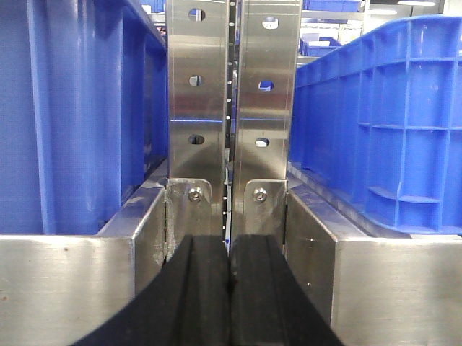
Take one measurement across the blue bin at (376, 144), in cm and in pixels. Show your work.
True size ≈ 14.8 cm
Endpoints: (376, 29), (376, 223)
Size in the image = 223 - 29 = 194 px
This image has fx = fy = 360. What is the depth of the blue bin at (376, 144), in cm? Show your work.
Depth = focal length × true size / size in the image = 360 × 14.8 / 194 = 27.5 cm
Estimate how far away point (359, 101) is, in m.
0.321
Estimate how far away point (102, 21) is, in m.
0.238
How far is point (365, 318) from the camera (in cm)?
21.1
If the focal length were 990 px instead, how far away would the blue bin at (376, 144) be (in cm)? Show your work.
Depth = focal length × true size / size in the image = 990 × 14.8 / 194 = 75.5 cm
